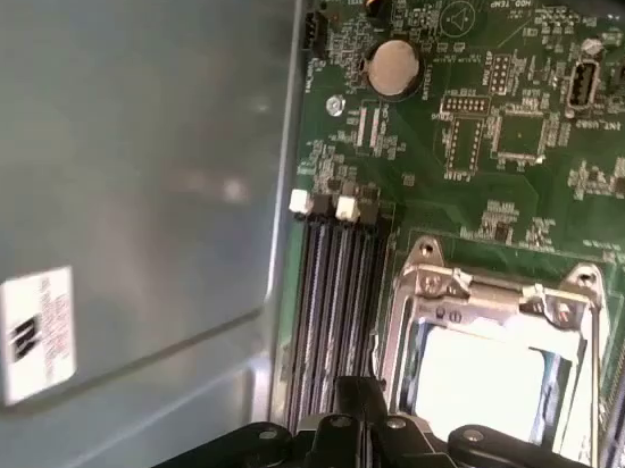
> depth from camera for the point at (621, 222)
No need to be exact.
approximately 14 cm
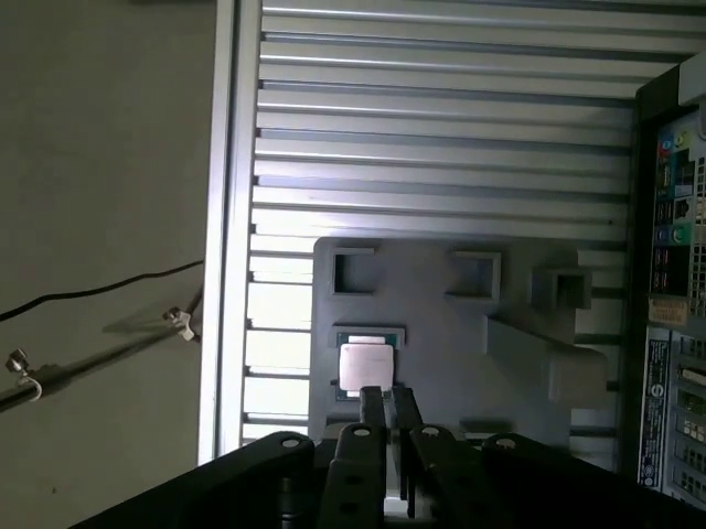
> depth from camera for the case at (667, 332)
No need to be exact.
approximately 35 cm
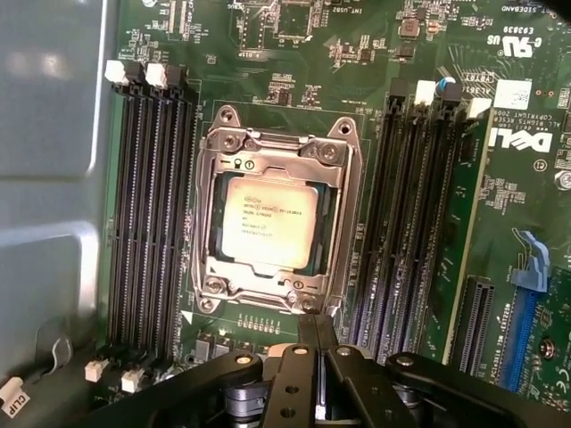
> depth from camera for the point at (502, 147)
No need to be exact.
approximately 15 cm
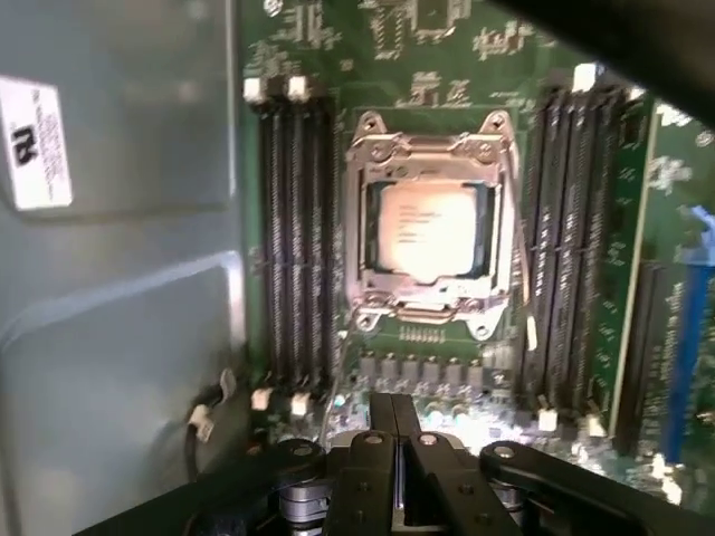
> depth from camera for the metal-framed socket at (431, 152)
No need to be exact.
approximately 19 cm
